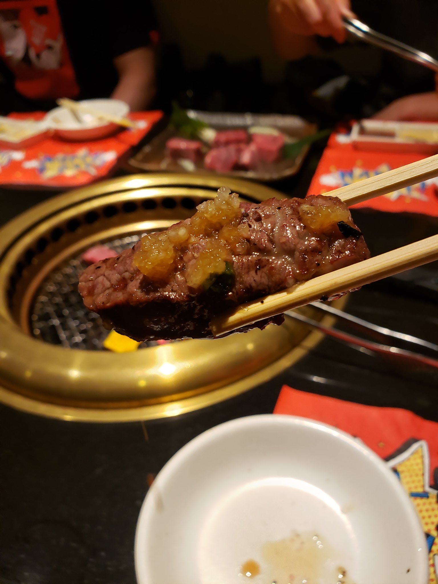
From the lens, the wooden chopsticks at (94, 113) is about 31.3 inches away.
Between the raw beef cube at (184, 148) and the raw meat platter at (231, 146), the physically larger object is the raw meat platter.
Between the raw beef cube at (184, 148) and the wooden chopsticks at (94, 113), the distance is 7.8 inches.
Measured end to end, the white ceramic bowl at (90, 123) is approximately 5.1 inches.
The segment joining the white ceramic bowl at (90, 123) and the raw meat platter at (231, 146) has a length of 10.0 inches.
